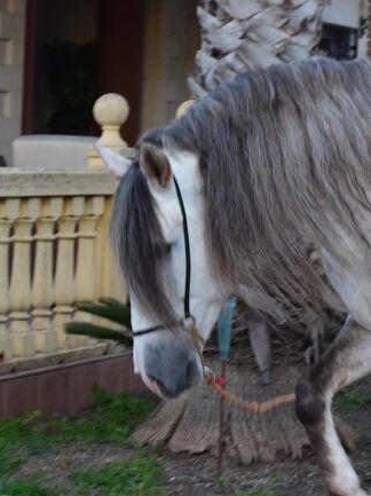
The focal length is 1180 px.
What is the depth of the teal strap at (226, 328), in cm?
513.7
